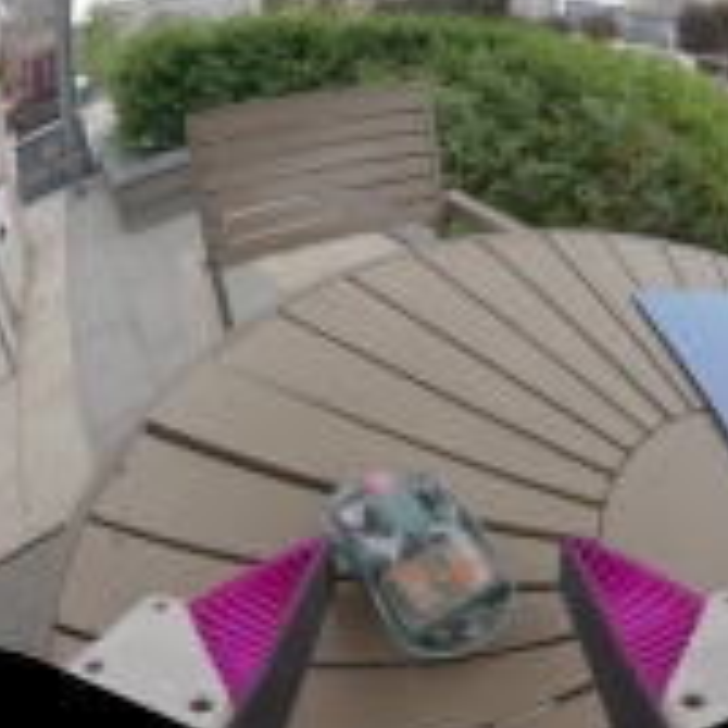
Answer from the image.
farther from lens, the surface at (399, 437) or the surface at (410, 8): the surface at (410, 8)
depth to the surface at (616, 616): 9.3 cm
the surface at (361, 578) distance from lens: 19.2 cm
